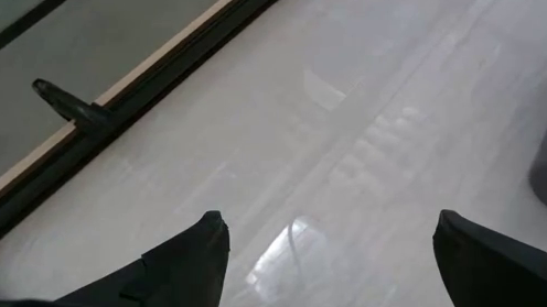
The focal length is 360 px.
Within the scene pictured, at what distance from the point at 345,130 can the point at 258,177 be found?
0.09 meters

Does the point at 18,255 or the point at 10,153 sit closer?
the point at 18,255

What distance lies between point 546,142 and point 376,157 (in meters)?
0.14

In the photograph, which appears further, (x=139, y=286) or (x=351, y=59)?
(x=351, y=59)

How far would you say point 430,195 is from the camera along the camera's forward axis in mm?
286

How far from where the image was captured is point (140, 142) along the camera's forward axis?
0.33 meters

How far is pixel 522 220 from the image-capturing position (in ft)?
0.89

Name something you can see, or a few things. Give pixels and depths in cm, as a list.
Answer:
- counter [384, 132]: 31.3 cm

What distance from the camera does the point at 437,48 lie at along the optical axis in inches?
13.61

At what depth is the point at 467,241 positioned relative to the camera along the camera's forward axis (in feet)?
0.27

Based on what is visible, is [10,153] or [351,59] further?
[10,153]

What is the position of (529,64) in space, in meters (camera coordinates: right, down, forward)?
(0.249, -0.087, 0.332)

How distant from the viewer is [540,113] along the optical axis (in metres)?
0.31

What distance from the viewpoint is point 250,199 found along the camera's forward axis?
29.7 centimetres

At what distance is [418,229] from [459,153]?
8.0cm

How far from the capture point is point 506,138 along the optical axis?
0.30m

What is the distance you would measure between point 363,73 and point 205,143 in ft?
0.53

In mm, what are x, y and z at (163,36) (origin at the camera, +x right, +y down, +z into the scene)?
(-454, -485, 1540)
